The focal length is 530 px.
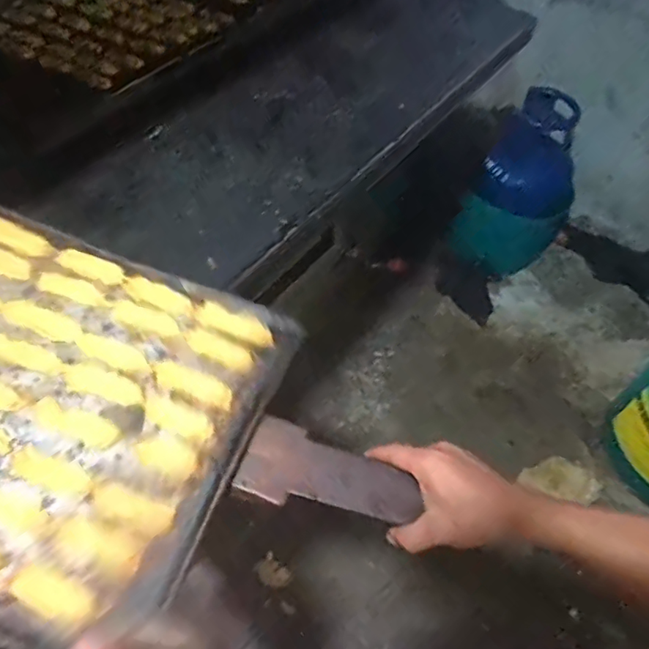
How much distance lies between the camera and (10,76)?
902 millimetres

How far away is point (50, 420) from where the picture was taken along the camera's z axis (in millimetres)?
466

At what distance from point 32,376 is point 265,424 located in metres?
0.22

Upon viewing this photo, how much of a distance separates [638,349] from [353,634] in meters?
1.18

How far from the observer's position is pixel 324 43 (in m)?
1.25

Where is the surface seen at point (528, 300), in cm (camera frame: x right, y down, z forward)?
(66.6, -7.8, 174.1)

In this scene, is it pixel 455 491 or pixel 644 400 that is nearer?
pixel 455 491

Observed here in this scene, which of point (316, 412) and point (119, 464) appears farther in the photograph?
point (316, 412)

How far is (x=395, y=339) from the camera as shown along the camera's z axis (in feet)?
5.21

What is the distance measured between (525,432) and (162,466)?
4.190 feet

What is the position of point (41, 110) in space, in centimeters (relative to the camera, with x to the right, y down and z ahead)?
(-49.5, -37.4, 93.2)

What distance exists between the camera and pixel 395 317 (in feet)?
5.22

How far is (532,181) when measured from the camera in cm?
172.3

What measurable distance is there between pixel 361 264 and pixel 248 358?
111.8 cm

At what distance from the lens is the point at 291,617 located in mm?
1168

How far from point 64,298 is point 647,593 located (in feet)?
1.87

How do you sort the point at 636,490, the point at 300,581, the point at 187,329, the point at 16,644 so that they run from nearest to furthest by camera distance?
the point at 16,644
the point at 187,329
the point at 300,581
the point at 636,490

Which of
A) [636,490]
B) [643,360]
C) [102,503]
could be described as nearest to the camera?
[102,503]

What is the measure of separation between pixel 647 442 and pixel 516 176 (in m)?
0.90

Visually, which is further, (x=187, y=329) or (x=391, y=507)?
(x=187, y=329)

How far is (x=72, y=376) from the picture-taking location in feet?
1.60

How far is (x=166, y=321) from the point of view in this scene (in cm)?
52.8

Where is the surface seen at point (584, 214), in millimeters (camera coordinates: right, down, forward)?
(856, -363, 1758)
